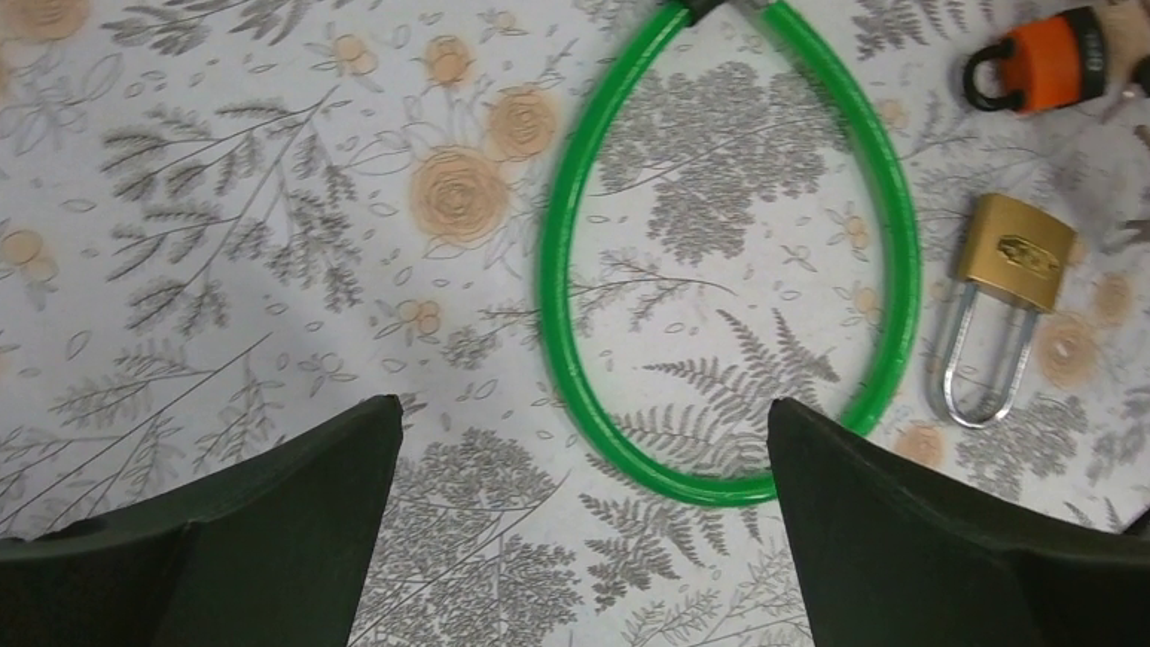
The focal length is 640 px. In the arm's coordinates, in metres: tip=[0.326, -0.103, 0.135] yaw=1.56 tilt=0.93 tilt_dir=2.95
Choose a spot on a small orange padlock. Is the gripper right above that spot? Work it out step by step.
Small orange padlock: at (1052, 51)
Where the gripper would land: (518, 378)
Error right in the picture ≈ 0.256 m
Error up in the picture ≈ 0.160 m
Picture right, in the arm's axes = (cos(yaw), sin(yaw)) = (cos(1.56), sin(1.56)) = (0.011, 1.000)
Picture up, in the arm's axes = (-sin(yaw), cos(yaw)) = (-1.000, 0.011)
Move = error right × picture right + error up × picture up = 0.256 × (0.011, 1.000) + 0.160 × (-1.000, 0.011) = (-0.157, 0.258) m
New position = tip + move = (0.326, -0.103) + (-0.157, 0.258) = (0.169, 0.155) m
Distance to move = √((-0.157)² + 0.258²) = 0.302 m
Lined up (within 0.02 m)? 0.302 ≥ 0.02, so no
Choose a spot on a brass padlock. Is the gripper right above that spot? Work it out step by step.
Brass padlock: at (1013, 262)
Where the gripper would land: (518, 378)
Error right in the picture ≈ 0.241 m
Error up in the picture ≈ 0.057 m
Picture right, in the arm's axes = (cos(yaw), sin(yaw)) = (cos(1.56), sin(1.56)) = (0.011, 1.000)
Picture up, in the arm's axes = (-sin(yaw), cos(yaw)) = (-1.000, 0.011)
Move = error right × picture right + error up × picture up = 0.241 × (0.011, 1.000) + 0.057 × (-1.000, 0.011) = (-0.054, 0.242) m
New position = tip + move = (0.326, -0.103) + (-0.054, 0.242) = (0.272, 0.139) m
Distance to move = √((-0.054)² + 0.242²) = 0.248 m
Lined up (within 0.02 m)? 0.248 ≥ 0.02, so no
